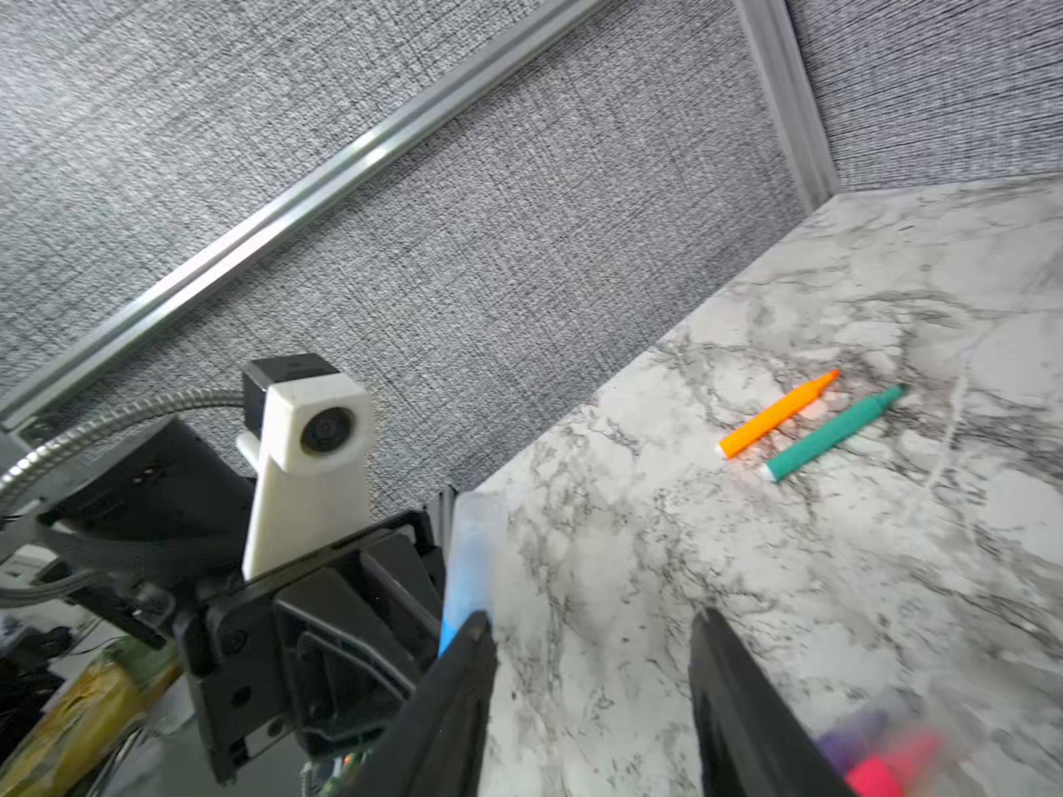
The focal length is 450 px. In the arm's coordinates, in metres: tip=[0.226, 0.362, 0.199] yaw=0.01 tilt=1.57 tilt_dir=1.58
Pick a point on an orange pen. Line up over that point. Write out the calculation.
Orange pen: at (805, 394)
Going straight down, the gripper lands: below the image
Gap right in the image ≈ 0.103 m
Gap up in the image ≈ 0.277 m
Image right, in the arm's axes = (cos(yaw), sin(yaw)) = (cos(0.01), sin(0.01)) = (1.000, 0.010)
Image up, in the arm's axes = (-sin(yaw), cos(yaw)) = (-0.010, 1.000)
Move = gap right · image right + gap up · image up = 0.103 · (1.000, 0.010) + 0.277 · (-0.010, 1.000) = (0.100, 0.278) m
Target = tip + move = (0.226, 0.362) + (0.100, 0.278) = (0.326, 0.640) m
Length of the move = √(0.100² + 0.278²) = 0.295 m
Lined up already (within 0.02 m)? 0.295 ≥ 0.02, so no
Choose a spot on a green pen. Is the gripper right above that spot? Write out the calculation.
Green pen: at (862, 413)
Going straight down, the gripper lands: below the image
Gap right in the image ≈ 0.125 m
Gap up in the image ≈ 0.228 m
Image right, in the arm's axes = (cos(yaw), sin(yaw)) = (cos(0.01), sin(0.01)) = (1.000, 0.010)
Image up, in the arm's axes = (-sin(yaw), cos(yaw)) = (-0.010, 1.000)
Move = gap right · image right + gap up · image up = 0.125 · (1.000, 0.010) + 0.228 · (-0.010, 1.000) = (0.123, 0.229) m
Target = tip + move = (0.226, 0.362) + (0.123, 0.229) = (0.349, 0.591) m
Length of the move = √(0.123² + 0.229²) = 0.260 m
Lined up (within 0.02 m)? 0.260 ≥ 0.02, so no
